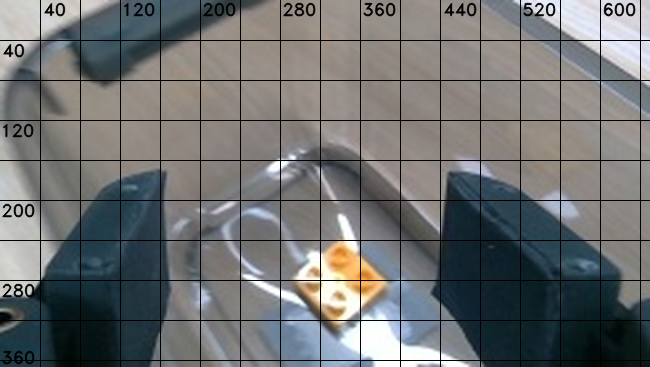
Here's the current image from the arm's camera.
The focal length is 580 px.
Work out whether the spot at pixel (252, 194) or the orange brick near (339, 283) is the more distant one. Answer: The spot at pixel (252, 194)
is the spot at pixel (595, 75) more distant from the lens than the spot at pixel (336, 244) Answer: Nope
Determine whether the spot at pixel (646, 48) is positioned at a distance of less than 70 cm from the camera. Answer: Yep
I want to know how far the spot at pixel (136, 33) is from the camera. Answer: 22.1 cm
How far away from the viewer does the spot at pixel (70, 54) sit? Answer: 20.6 cm
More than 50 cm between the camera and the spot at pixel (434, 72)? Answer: Nope
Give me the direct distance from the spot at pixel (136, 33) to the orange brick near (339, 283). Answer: 14.4 cm
